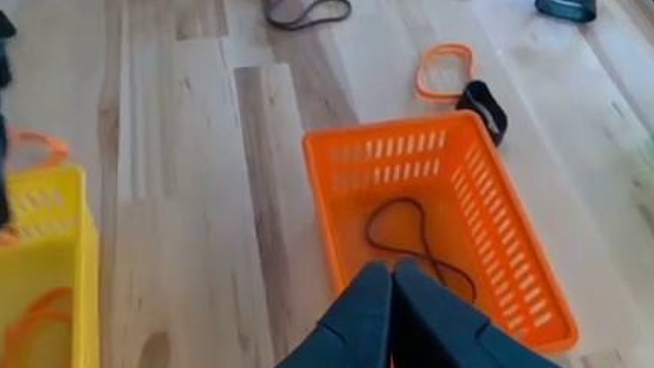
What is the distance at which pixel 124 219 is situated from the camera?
1.070 feet

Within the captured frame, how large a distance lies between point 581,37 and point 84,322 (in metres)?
0.444

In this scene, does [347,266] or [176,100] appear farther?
[176,100]

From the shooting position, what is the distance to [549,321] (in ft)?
0.819

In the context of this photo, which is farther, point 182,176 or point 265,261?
point 182,176

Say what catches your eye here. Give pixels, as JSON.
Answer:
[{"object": "thin dark band", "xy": [407, 237]}]

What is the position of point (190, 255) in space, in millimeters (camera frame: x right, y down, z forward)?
(-85, 45, 314)

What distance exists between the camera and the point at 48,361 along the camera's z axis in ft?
0.891

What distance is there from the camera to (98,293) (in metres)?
0.298

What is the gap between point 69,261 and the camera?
0.305 metres

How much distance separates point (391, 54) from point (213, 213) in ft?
0.664

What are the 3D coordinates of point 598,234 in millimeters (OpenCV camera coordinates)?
(185, 34, 329)

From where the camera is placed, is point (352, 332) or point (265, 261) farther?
point (265, 261)

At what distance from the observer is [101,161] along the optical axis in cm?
35.1

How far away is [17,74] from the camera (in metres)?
0.393

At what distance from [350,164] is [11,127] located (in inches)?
9.78

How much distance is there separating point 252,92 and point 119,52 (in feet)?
0.384

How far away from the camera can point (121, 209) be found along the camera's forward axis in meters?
0.330
